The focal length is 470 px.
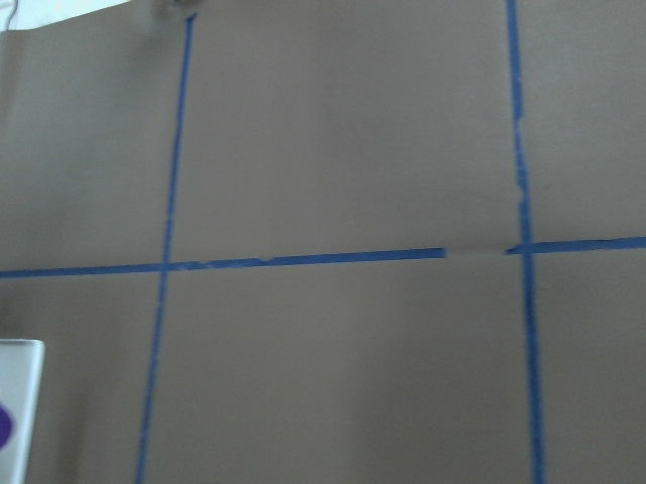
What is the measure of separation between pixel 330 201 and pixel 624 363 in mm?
307

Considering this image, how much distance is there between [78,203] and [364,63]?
0.417 meters

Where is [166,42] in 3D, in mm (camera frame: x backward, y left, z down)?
(-640, 217, -272)

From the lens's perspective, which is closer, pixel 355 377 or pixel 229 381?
pixel 355 377

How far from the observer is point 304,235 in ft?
1.665

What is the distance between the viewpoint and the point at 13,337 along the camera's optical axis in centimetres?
60.9

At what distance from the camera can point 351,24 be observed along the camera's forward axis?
0.549m

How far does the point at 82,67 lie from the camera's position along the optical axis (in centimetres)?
68.5

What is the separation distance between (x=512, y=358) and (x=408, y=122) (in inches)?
10.13

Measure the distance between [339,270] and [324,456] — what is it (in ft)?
0.591

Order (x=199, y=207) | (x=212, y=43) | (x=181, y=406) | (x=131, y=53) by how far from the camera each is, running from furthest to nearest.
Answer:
(x=131, y=53)
(x=212, y=43)
(x=199, y=207)
(x=181, y=406)

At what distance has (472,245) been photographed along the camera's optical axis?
44.7 cm

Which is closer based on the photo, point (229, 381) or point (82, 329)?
point (229, 381)

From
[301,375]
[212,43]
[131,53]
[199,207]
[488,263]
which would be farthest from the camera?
[131,53]

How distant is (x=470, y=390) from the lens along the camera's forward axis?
41.9 centimetres

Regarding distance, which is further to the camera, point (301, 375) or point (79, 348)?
point (79, 348)

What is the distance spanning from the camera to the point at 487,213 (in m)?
0.450

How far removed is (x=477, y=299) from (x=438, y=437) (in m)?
0.129

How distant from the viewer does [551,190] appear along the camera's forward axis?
436 mm

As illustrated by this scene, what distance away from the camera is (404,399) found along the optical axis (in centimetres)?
43.6

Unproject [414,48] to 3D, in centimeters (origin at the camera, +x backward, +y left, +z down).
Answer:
(-51.5, -9.9, -21.2)

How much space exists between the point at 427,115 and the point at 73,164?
1.580 ft

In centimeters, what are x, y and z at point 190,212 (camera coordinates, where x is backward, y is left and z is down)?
(-56.3, 16.2, -3.4)
